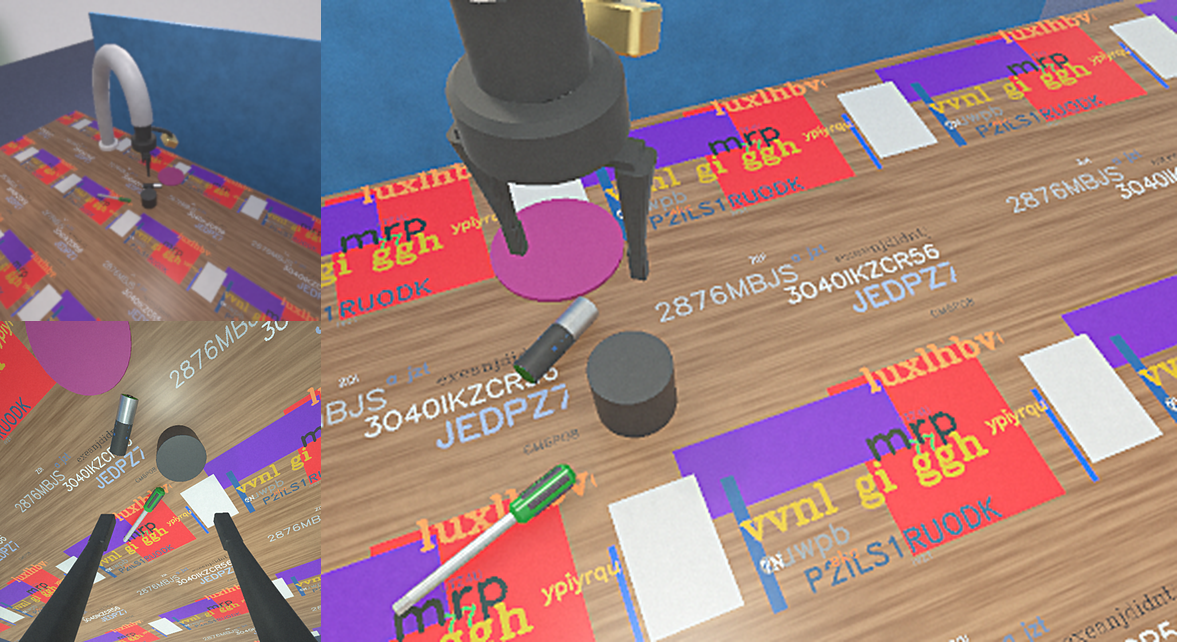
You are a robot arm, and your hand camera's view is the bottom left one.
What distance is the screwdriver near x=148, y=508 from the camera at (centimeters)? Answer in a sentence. The camera is separated from the screwdriver near x=148, y=508 by 26.9 centimeters.
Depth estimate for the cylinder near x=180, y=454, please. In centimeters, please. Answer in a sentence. Along the camera's viewing axis, the cylinder near x=180, y=454 is 19.1 centimeters out.
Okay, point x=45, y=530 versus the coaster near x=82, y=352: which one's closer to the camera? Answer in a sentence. For point x=45, y=530 versus the coaster near x=82, y=352, closer to the camera is the coaster near x=82, y=352.
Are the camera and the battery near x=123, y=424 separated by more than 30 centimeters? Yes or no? no
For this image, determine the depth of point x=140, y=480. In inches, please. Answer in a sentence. Point x=140, y=480 is at a depth of 10.4 inches.
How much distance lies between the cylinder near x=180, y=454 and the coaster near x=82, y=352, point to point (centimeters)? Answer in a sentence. The distance of the cylinder near x=180, y=454 from the coaster near x=82, y=352 is about 14.8 centimeters.
